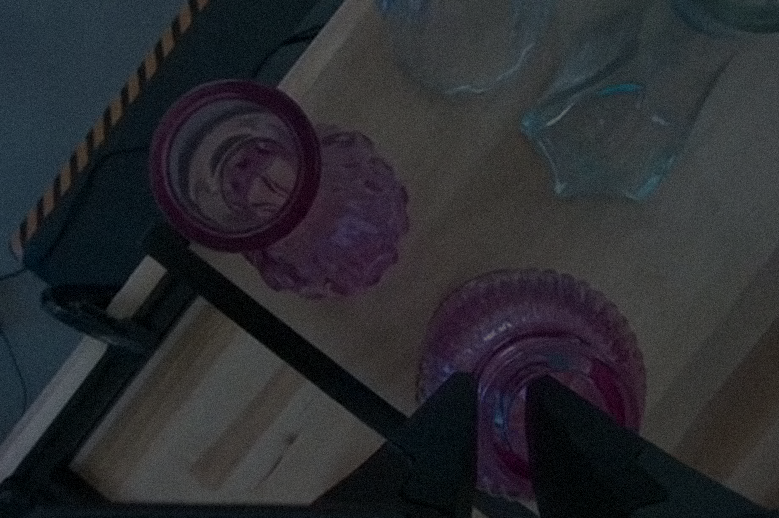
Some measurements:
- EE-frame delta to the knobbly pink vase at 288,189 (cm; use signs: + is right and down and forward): -4.7, -3.7, 2.5
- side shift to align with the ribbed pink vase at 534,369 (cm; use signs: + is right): 0.5
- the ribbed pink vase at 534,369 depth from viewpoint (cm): 10.8
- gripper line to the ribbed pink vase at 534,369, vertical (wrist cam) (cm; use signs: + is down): -0.6
